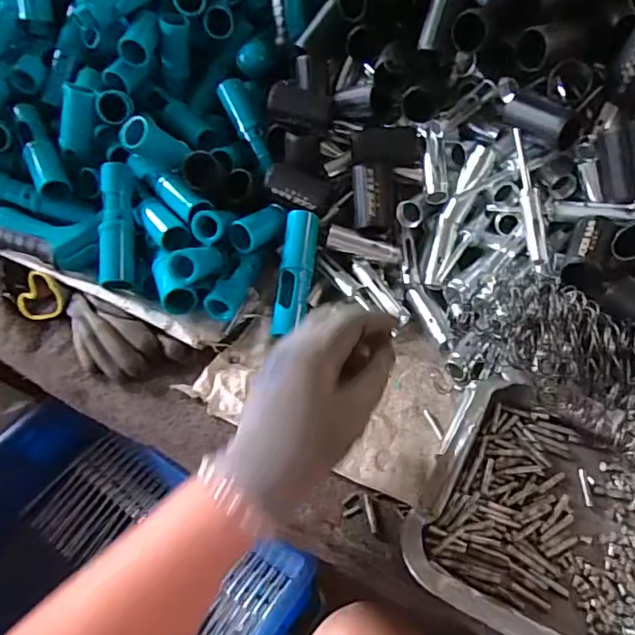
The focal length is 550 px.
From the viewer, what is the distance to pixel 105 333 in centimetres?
49.4

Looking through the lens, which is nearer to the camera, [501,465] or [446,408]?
[501,465]

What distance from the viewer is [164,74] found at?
0.62 metres

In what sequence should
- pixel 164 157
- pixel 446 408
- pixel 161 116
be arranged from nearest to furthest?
pixel 446 408 → pixel 164 157 → pixel 161 116

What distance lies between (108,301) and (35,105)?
246 mm

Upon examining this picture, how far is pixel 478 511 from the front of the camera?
369 mm

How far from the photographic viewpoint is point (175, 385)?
479mm

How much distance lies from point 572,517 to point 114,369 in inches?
15.08

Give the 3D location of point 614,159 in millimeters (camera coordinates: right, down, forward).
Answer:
(245, -130, 443)

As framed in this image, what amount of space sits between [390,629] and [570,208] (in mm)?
394

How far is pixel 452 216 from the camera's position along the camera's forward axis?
0.52m

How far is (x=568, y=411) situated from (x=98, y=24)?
0.57 m

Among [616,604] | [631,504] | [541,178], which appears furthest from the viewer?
[541,178]

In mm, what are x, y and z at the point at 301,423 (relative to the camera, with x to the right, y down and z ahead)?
(-9, 63, 322)

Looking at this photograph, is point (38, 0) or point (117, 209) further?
point (38, 0)

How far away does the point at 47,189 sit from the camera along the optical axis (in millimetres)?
559

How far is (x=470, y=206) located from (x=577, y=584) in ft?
1.08

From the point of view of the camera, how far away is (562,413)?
1.291ft

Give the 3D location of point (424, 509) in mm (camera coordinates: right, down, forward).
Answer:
(73, 131, 367)

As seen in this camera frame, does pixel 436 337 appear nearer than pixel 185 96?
Yes

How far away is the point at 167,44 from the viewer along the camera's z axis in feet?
1.98

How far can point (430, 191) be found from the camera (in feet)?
1.67

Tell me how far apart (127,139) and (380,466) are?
0.38 metres
